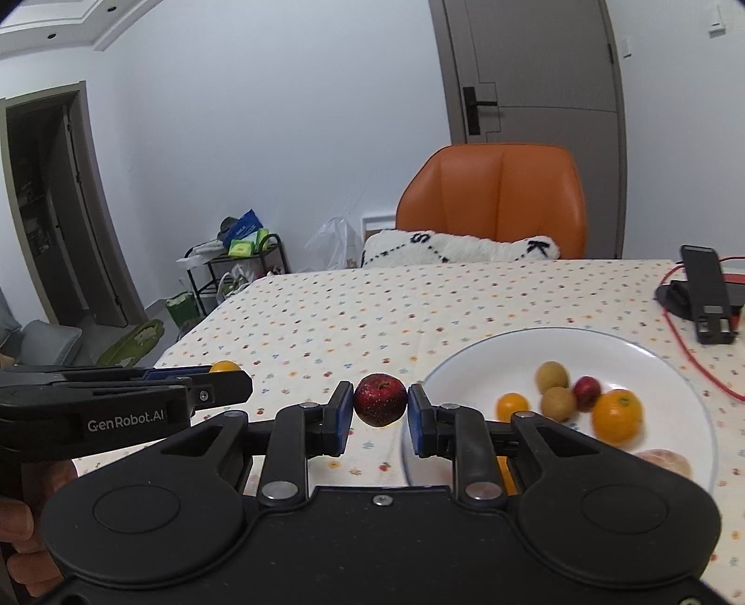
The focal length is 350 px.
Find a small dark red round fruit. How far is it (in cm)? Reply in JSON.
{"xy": [378, 393], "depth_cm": 12.9}
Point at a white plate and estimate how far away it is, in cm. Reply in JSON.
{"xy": [495, 366], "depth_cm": 25.7}
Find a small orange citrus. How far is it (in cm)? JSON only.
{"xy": [617, 412], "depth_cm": 17.6}
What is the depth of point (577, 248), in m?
0.589
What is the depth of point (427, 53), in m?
1.305
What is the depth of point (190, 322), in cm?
185.3
